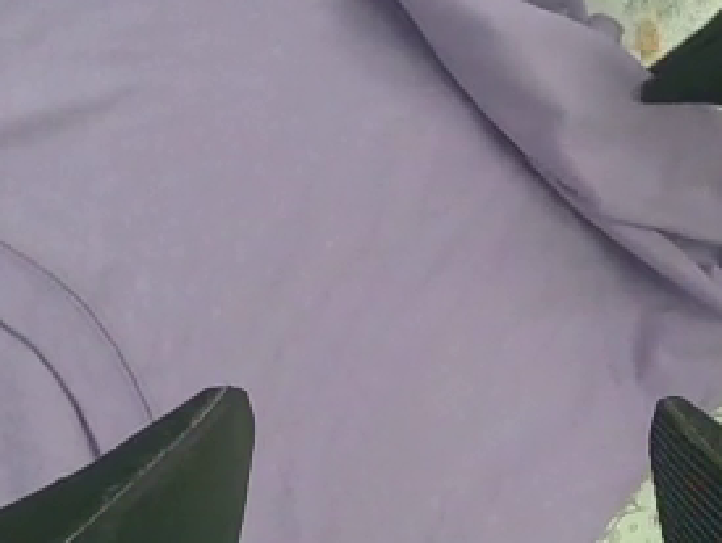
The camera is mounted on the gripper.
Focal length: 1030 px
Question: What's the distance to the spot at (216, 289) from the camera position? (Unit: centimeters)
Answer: 36.4 centimeters.

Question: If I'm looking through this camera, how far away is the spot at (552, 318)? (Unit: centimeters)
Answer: 47.4 centimeters.

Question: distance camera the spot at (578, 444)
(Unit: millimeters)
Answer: 477 millimeters.

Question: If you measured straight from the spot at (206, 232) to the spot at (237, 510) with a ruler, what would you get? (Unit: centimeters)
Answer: 22.5 centimeters.

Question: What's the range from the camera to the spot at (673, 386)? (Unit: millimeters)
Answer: 515 millimeters.

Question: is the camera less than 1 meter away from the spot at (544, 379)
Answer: Yes.

